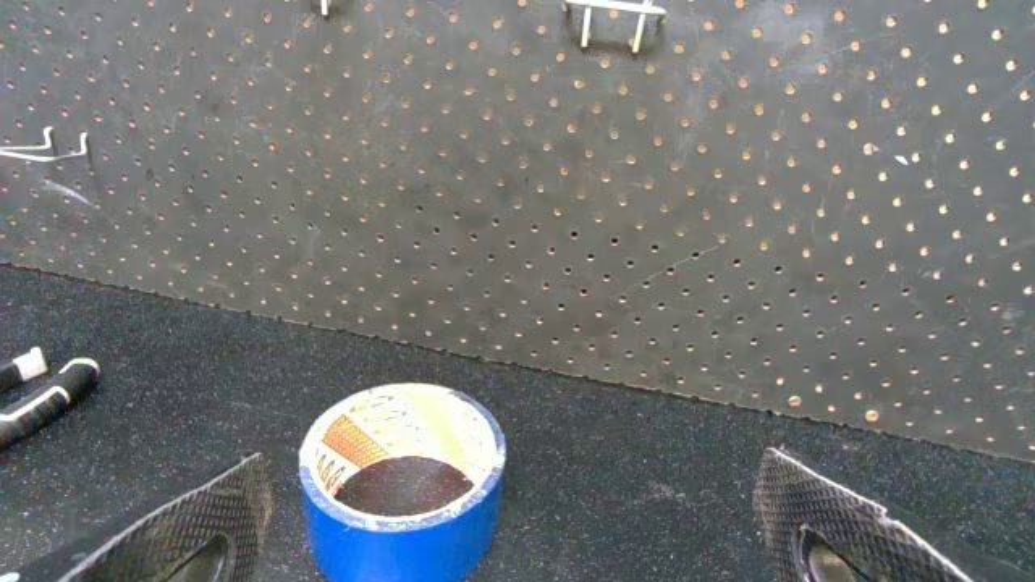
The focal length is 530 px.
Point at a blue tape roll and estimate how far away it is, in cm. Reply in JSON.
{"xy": [429, 547], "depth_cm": 20.9}
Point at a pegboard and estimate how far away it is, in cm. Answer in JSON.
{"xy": [713, 217], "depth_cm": 31.9}
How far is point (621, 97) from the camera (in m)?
0.302
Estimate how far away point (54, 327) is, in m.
0.365
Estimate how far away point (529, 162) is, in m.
0.325
